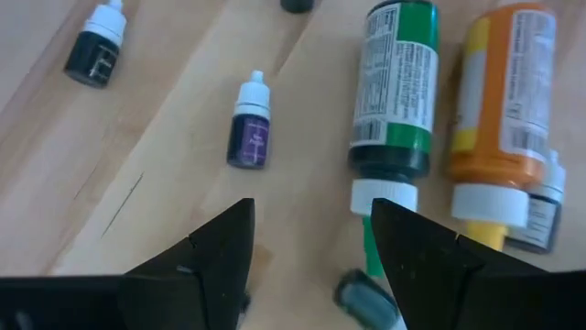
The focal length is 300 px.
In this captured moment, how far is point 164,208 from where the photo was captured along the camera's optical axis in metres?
0.15

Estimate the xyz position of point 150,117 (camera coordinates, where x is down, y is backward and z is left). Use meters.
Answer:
(-0.025, -0.157, 0.074)

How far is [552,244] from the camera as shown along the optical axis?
5.10 inches

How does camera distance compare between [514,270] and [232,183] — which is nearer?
[514,270]

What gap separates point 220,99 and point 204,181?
0.143ft

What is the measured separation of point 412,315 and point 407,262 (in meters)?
0.01

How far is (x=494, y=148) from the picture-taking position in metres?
0.12

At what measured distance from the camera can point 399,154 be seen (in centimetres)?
11.9

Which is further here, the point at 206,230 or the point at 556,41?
the point at 556,41

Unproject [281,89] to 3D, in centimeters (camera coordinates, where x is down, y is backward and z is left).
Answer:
(-4.0, -15.9, 0.5)

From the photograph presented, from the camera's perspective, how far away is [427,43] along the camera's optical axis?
5.03 inches

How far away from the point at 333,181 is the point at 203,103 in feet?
0.26

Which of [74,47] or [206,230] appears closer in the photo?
[206,230]

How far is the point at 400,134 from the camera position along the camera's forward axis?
0.12m

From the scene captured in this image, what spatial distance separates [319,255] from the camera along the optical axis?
0.14 metres

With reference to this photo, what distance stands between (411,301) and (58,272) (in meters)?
0.16

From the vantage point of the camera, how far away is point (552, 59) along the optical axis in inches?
5.05
